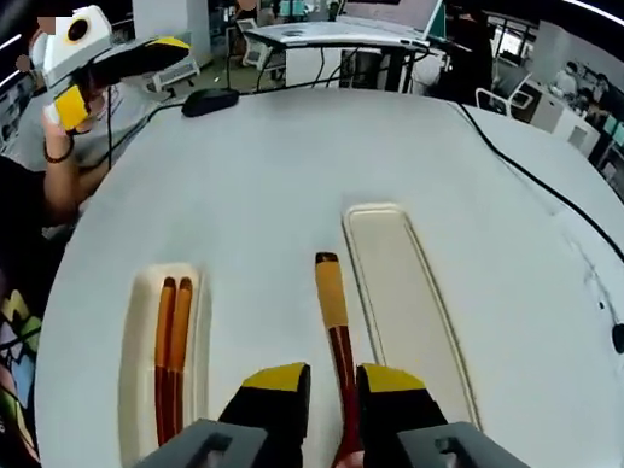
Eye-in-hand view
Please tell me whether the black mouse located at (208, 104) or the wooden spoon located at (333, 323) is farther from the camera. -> the black mouse
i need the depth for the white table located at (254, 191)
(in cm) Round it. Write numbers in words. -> twenty-three centimetres
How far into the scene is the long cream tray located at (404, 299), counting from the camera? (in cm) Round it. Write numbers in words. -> sixteen centimetres
